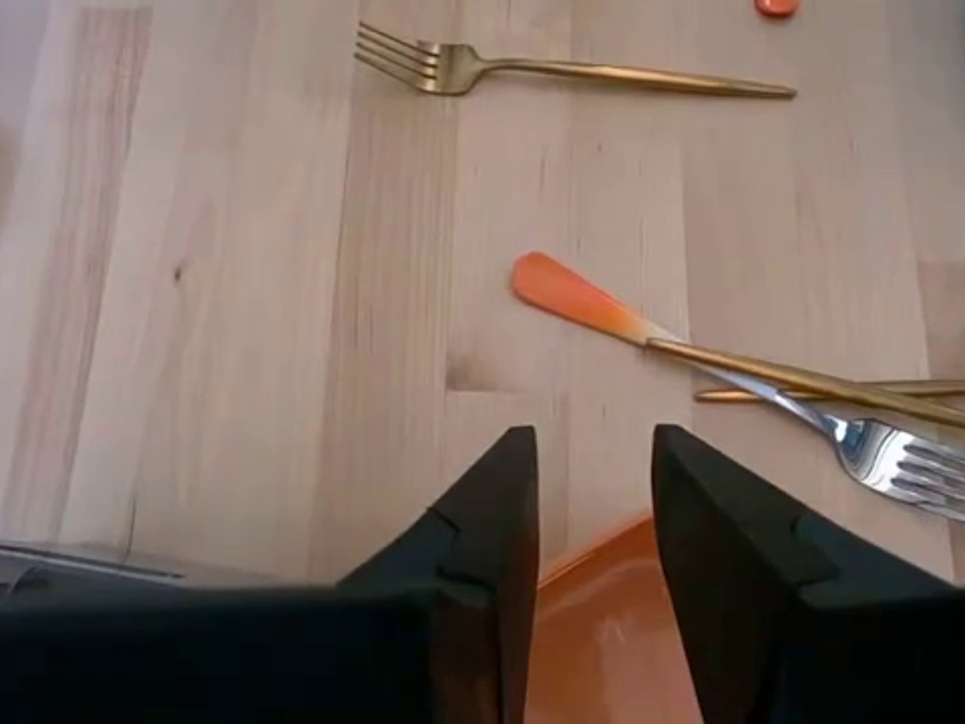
Could you estimate how far the orange container seen at 594,602 is from the fingertips of the gripper? I need it in inches. Roughly is fine.

6 inches.

